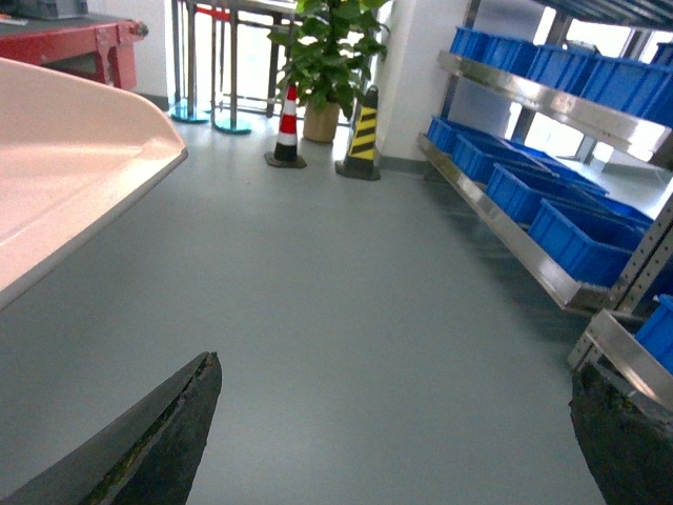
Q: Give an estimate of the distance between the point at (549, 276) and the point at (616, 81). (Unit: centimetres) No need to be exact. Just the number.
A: 72
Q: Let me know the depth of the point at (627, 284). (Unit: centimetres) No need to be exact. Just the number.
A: 146
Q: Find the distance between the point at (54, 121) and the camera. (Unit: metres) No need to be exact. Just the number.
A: 0.25
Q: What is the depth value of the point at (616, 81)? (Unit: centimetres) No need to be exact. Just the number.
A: 143
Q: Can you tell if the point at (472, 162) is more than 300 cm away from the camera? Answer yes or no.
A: No.
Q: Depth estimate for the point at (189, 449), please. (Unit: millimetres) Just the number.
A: 87
